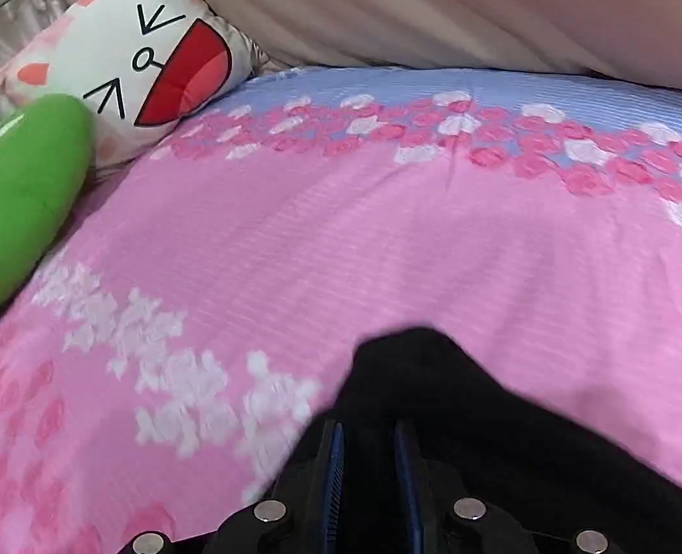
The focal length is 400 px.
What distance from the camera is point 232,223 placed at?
0.949ft

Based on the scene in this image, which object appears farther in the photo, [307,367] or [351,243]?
[351,243]

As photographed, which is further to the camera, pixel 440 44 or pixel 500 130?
pixel 440 44

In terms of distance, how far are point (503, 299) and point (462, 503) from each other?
0.382 feet

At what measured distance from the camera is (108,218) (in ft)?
1.335

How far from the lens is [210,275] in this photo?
0.821 feet

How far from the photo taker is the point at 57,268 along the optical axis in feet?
1.215

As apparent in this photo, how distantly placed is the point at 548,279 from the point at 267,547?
0.532 feet

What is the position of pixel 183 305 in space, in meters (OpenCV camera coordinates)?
(-0.099, 0.015, 0.239)

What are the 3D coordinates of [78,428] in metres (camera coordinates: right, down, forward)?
(-0.163, 0.084, 0.194)

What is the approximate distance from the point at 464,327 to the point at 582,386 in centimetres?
5.7

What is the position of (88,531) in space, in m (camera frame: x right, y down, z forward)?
(-0.133, 0.121, 0.142)

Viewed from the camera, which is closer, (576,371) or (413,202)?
(576,371)

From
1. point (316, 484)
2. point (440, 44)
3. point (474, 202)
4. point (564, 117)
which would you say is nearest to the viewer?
point (316, 484)

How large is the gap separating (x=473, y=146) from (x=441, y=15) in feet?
0.628

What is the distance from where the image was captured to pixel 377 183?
0.879 feet

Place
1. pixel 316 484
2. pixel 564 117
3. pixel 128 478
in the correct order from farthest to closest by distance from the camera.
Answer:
pixel 564 117 → pixel 128 478 → pixel 316 484

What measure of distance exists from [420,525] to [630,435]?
3.84 inches

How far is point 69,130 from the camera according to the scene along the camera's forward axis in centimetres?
39.9

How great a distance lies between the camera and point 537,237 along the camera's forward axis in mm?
190

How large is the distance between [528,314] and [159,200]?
1.189 ft

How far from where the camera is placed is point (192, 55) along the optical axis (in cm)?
51.4

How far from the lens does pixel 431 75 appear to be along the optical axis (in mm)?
398
